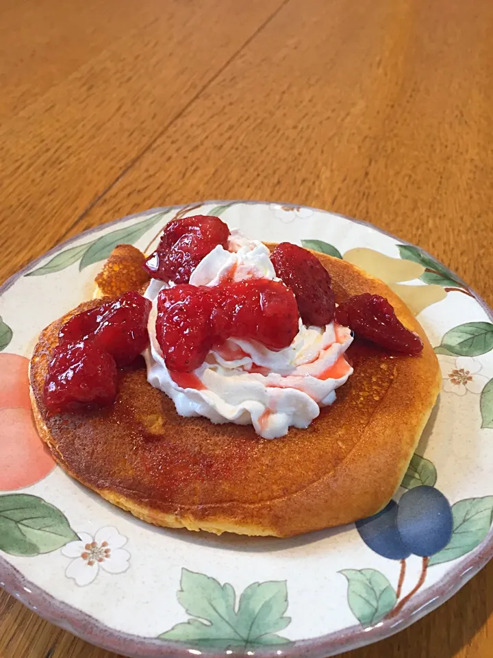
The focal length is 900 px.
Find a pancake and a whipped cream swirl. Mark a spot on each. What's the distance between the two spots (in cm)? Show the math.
Pancake: pixel (246, 461), depth ≈ 32.6 cm
Whipped cream swirl: pixel (250, 362), depth ≈ 33.9 cm
Gap in the image plane ≈ 3.6 cm
Depth gap = 33.9 - 32.6 = 1.3 cm
Straight-line distance = sqrt(gap in the image plane^2 + depth gap^2) = sqrt(3.6^2 + 1.3^2) = 3.8 cm
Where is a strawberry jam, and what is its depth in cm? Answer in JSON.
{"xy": [223, 319], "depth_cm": 32.8}
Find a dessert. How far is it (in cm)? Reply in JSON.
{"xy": [239, 388], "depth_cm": 33.5}
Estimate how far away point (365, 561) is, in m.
0.31
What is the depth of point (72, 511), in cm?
32.3
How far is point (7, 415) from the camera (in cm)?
35.3
